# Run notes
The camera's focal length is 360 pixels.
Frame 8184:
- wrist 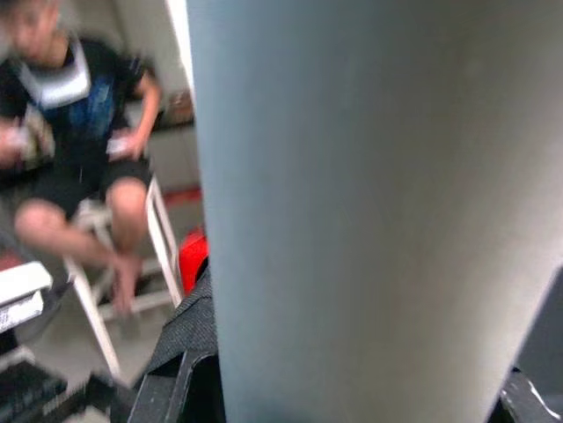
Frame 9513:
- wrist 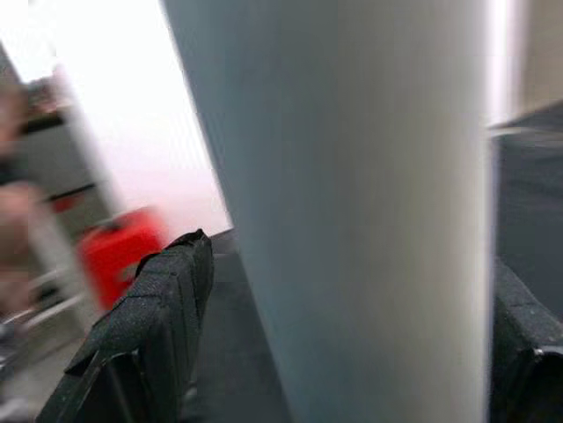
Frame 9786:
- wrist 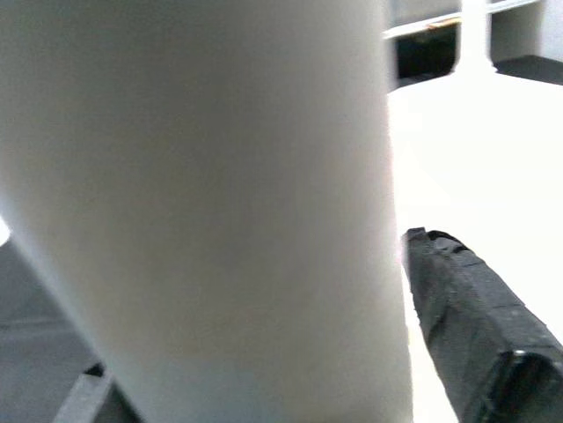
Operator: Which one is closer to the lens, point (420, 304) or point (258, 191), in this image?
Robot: Point (258, 191).
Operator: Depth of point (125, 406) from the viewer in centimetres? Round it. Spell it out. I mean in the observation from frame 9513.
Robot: Six centimetres.
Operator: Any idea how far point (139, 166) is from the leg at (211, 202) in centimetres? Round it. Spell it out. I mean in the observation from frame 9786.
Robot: One centimetre.
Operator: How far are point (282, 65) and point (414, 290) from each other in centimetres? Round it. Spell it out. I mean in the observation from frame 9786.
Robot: Six centimetres.
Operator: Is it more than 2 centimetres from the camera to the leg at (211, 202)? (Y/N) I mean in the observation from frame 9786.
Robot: Y.
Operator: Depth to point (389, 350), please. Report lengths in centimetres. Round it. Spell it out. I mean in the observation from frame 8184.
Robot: Five centimetres.
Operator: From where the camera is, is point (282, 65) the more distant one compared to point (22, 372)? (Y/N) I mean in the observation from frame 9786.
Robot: N.
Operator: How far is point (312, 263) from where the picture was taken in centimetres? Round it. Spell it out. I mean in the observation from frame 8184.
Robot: Four centimetres.
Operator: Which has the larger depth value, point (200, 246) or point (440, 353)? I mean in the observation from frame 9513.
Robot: Point (200, 246).
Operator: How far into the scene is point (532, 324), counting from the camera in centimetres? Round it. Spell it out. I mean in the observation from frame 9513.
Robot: Six centimetres.
